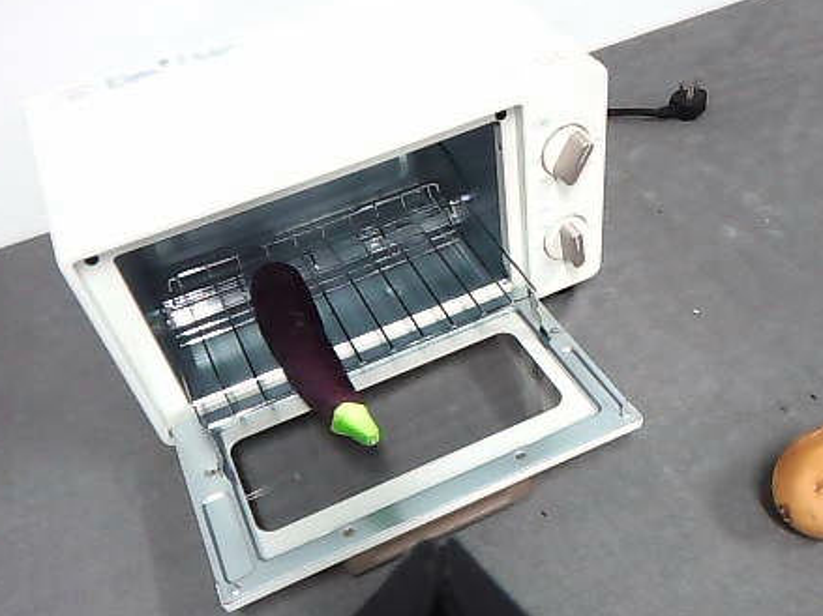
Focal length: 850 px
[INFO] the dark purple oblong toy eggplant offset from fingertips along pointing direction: 41.1 centimeters
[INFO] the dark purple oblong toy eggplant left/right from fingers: 8.8 centimeters to the left
